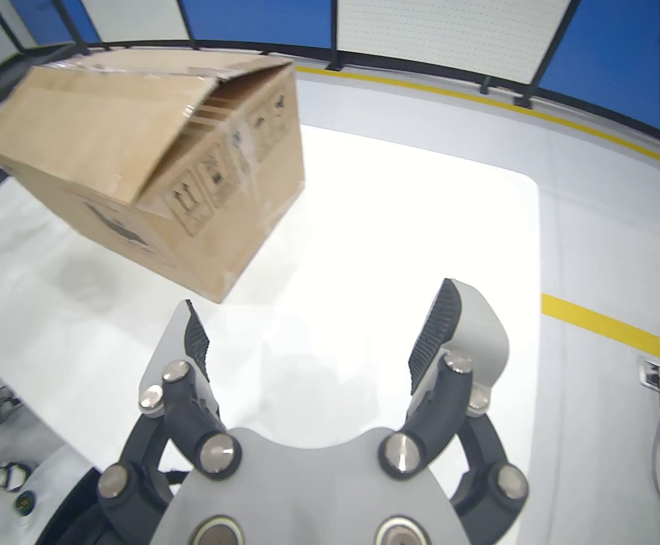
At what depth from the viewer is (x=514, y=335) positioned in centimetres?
26.7

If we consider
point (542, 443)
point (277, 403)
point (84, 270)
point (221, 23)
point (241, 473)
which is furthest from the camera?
point (221, 23)

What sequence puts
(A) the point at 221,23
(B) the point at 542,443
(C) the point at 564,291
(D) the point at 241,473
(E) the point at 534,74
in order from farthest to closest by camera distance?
1. (A) the point at 221,23
2. (E) the point at 534,74
3. (C) the point at 564,291
4. (B) the point at 542,443
5. (D) the point at 241,473

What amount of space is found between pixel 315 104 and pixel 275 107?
1779mm

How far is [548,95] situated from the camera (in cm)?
157.1

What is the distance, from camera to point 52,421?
9.44 inches

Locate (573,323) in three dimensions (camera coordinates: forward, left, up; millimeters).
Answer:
(891, -964, -175)

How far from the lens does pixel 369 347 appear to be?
0.27 m

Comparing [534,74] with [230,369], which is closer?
[230,369]

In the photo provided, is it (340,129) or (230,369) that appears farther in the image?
(340,129)

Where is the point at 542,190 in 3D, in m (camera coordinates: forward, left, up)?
(1.269, -1.205, 0.474)

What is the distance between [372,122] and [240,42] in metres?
1.58

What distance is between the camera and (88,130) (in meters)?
0.20

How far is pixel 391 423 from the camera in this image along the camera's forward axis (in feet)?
0.77

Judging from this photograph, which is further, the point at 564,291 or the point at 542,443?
the point at 564,291

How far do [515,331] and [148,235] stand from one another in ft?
1.27

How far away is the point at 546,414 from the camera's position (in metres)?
0.74

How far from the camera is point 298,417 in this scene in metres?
0.24

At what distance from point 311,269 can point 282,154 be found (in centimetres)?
15.1

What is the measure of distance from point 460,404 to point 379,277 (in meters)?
0.25

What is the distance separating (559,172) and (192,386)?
2014mm

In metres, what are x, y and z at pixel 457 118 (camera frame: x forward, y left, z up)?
(1.597, -0.922, 1.070)

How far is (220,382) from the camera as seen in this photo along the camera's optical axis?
258mm
